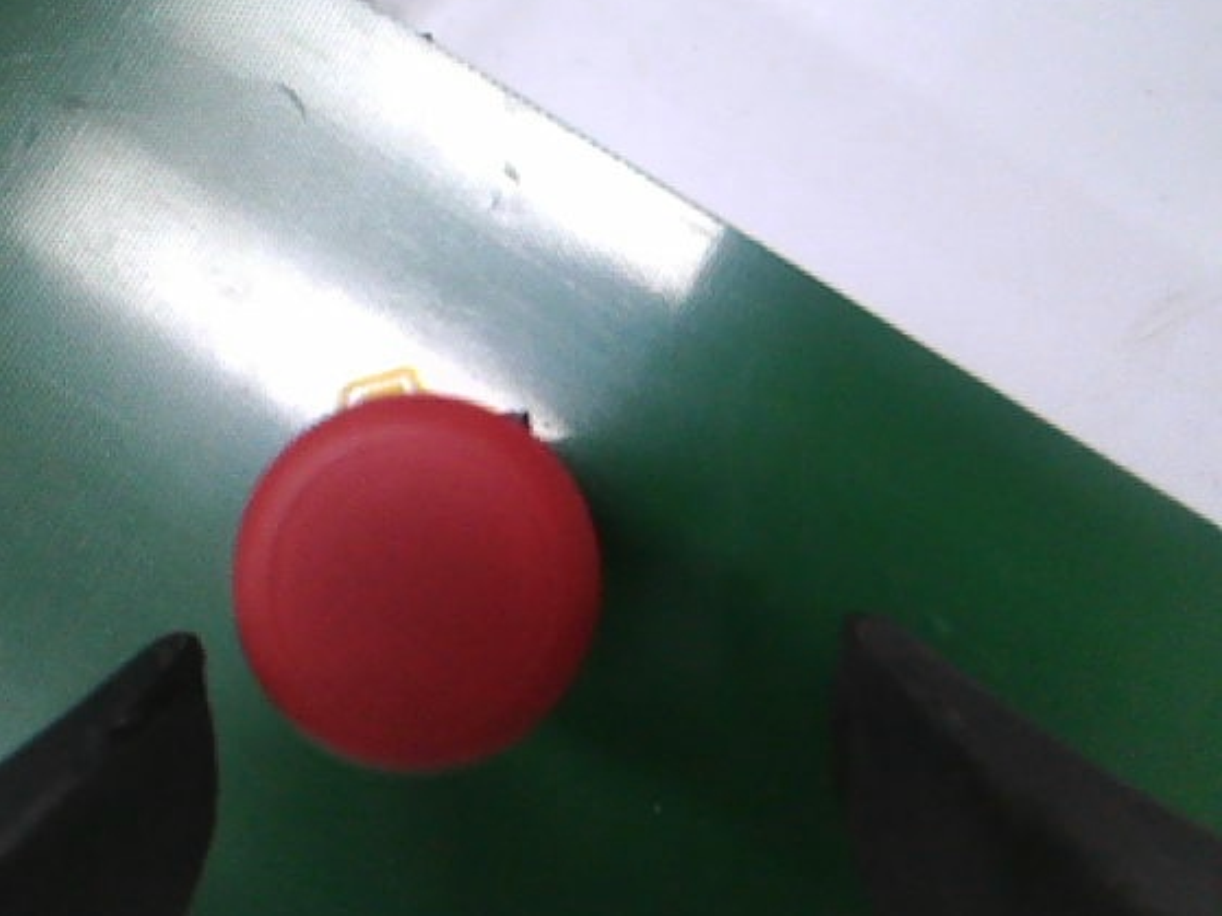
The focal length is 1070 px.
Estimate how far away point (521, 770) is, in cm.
18.2
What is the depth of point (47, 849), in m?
0.080
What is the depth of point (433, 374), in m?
0.186
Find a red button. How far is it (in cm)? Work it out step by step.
Location: (418, 558)
Opposite edges: (416, 396), (416, 768)
Apparent size = 768 − 396 = 372 px
True size ≈ 3.7 cm
Depth = focal length × true size ÷ apparent size = 1070 × 3.7 ÷ 372 = 10.6 cm
